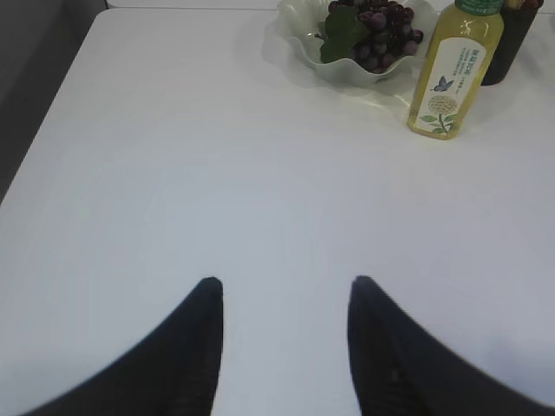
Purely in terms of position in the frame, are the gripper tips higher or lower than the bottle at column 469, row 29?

lower

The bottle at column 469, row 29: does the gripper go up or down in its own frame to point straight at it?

up

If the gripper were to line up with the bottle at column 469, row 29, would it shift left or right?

right

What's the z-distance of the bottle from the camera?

0.395 meters

